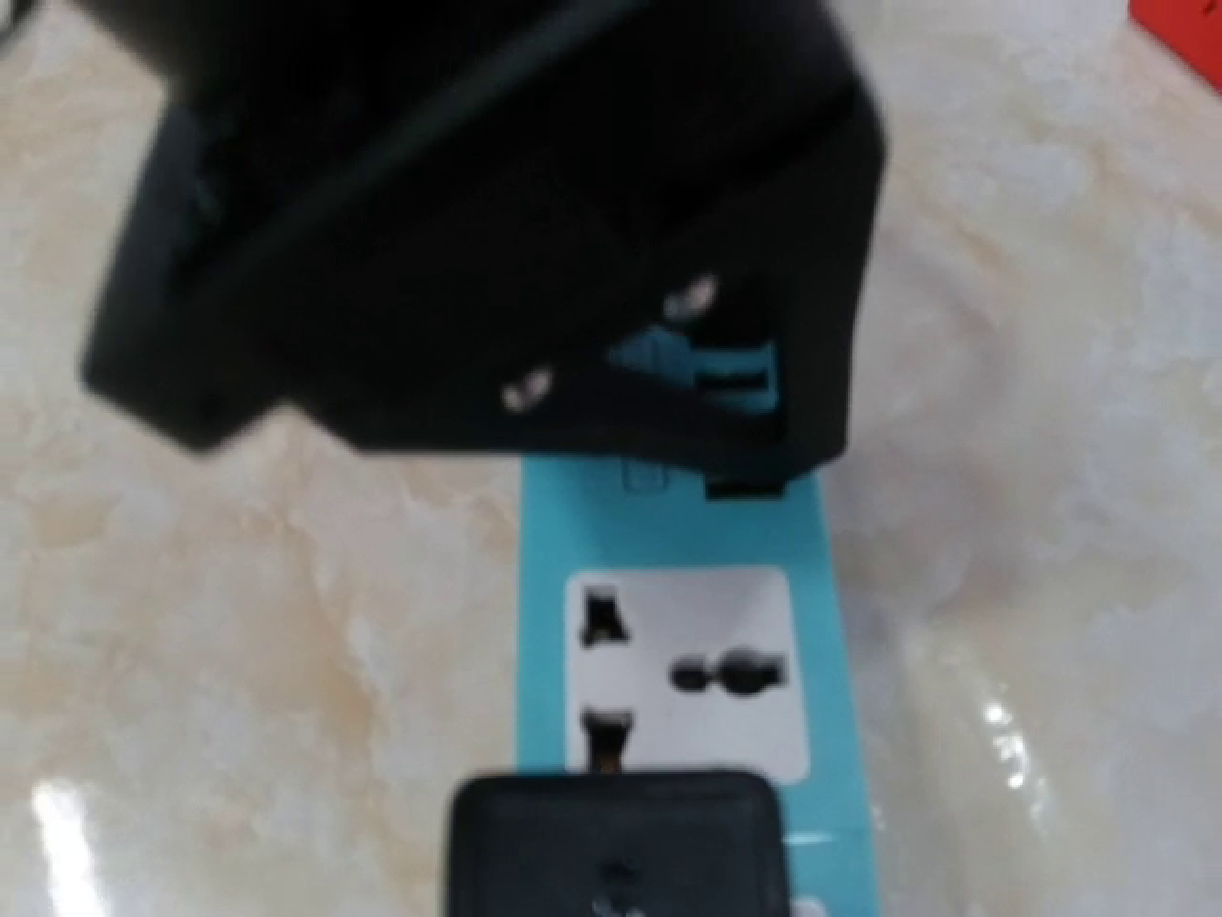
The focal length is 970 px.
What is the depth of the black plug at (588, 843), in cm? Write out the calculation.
Real span: about 2.4 cm
Opposite edges: (449, 843), (783, 843)
Span in pixels = 783 - 449 = 334 px
Distance from the camera = focal length * real span / span in pixels = 970 * 2.4 / 334 = 7.0 cm
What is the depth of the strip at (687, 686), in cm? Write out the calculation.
Real span: about 4.8 cm
Opposite edges: (518, 683), (851, 690)
Span in pixels = sqrt((851 - 518)^2 + (690 - 683)^2) = 333 px
Distance from the camera = focal length * real span / span in pixels = 970 * 4.8 / 333 = 14.0 cm
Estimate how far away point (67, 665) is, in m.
0.172
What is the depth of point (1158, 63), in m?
0.274
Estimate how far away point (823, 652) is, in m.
0.138
